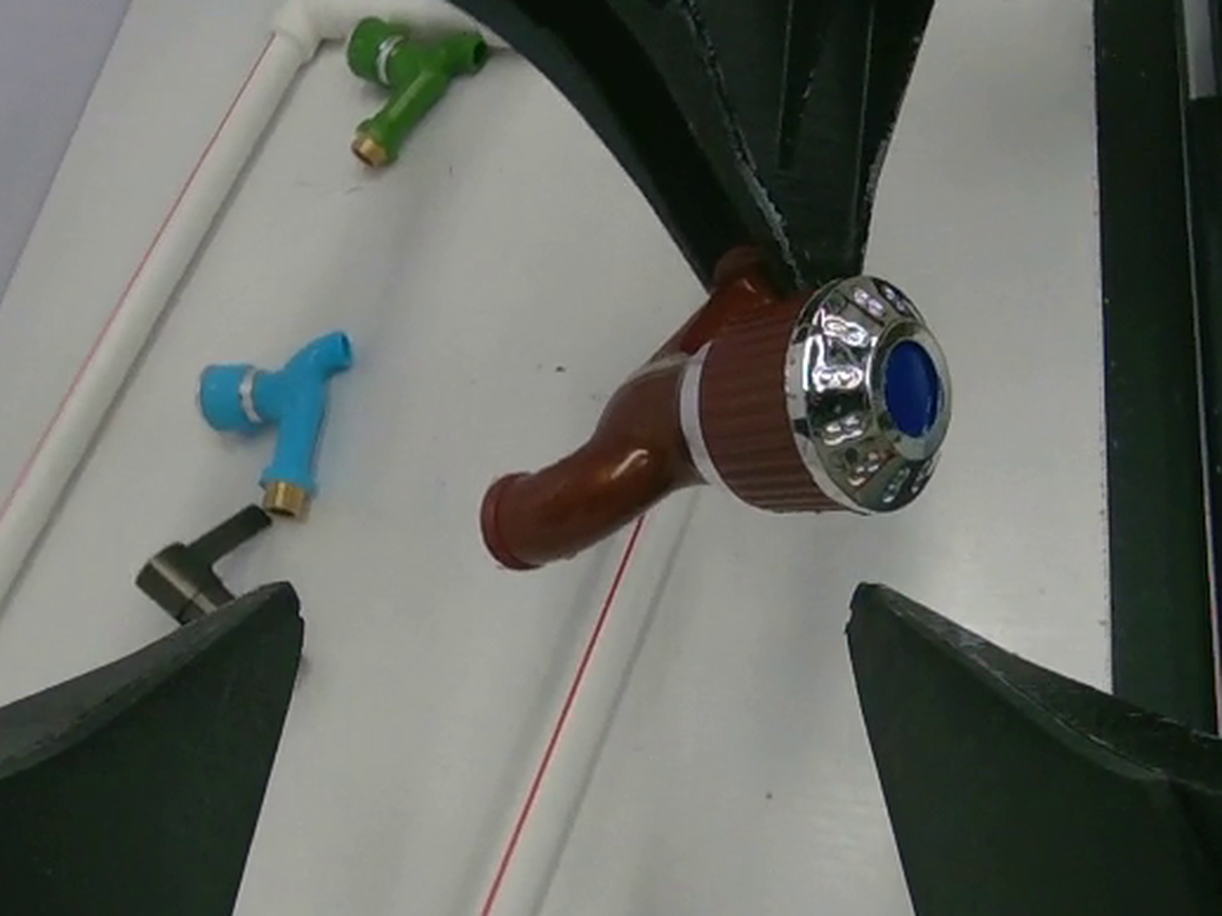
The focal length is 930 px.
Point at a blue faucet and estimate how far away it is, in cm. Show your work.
Location: (243, 399)
Opposite edges: (198, 393), (323, 428)
Size in pixels = √((323 − 198)² + (428 − 393)²) = 130 px
Actual size ≈ 7.3 cm
Depth = focal length × actual size / size in pixels = 930 × 7.3 / 130 = 52.2 cm
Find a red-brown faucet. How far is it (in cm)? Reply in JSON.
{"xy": [804, 403], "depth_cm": 14.3}
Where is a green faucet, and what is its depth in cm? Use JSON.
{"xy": [417, 69], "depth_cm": 57.5}
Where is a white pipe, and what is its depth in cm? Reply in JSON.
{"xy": [319, 15], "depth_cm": 63.1}
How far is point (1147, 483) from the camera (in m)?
0.37
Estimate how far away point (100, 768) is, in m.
0.09
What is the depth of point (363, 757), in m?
0.43
